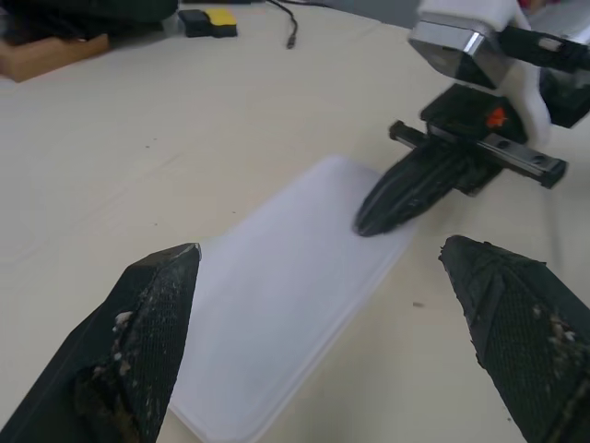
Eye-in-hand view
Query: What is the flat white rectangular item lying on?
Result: A pale tabletop
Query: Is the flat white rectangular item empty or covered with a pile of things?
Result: It is empty, with no pile of things on it.
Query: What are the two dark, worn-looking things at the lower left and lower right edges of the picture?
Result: Gripper fingers
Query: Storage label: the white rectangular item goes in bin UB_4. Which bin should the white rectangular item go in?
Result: It should go in bin UB_4.
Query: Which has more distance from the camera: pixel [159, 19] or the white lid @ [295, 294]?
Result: pixel [159, 19]
